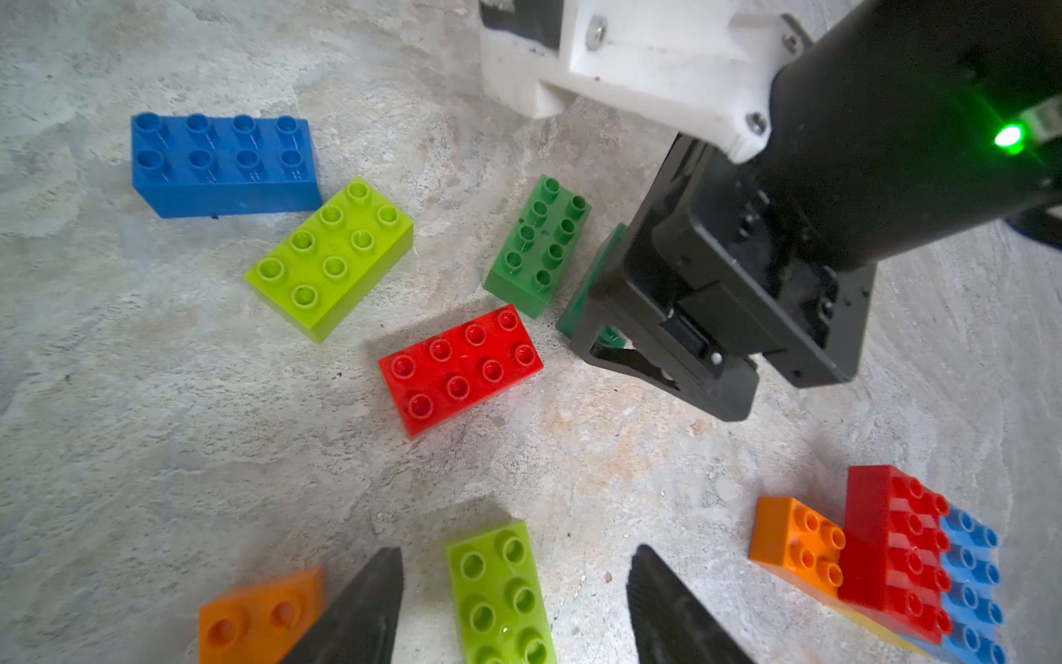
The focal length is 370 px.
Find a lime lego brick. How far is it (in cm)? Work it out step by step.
Position in the image: (333, 259)
Opposite edges: (279, 312), (386, 199)
Size in pixels = sqrt((386 - 279)**2 + (312 - 199)**2) = 156 px
Real size ~ 6.2 cm
Depth = focal length * real size / size in pixels = 370 * 6.2 / 156 = 14.7 cm
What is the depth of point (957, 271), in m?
0.304
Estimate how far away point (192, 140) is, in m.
0.149
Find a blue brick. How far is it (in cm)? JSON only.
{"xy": [208, 164], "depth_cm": 14.3}
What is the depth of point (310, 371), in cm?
15.3
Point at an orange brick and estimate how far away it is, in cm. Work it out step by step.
Position in the image: (798, 543)
Opposite edges: (783, 579), (821, 516)
Size in pixels = sqrt((821 - 783)**2 + (579 - 516)**2) = 74 px
Real size ~ 3.3 cm
Depth = focal length * real size / size in pixels = 370 * 3.3 / 74 = 16.5 cm
